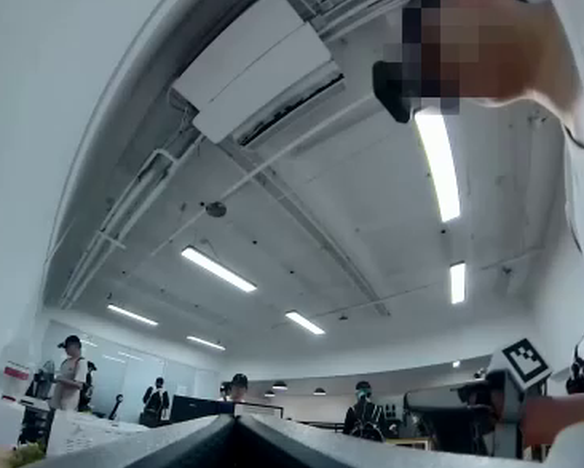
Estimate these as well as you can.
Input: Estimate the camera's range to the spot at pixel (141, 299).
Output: 516 centimetres
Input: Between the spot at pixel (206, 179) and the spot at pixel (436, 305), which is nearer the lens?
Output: The spot at pixel (206, 179)
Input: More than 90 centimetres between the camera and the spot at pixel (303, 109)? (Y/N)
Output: Y
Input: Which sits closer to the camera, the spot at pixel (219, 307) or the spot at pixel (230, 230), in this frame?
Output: The spot at pixel (230, 230)
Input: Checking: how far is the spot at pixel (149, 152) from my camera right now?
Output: 253 centimetres
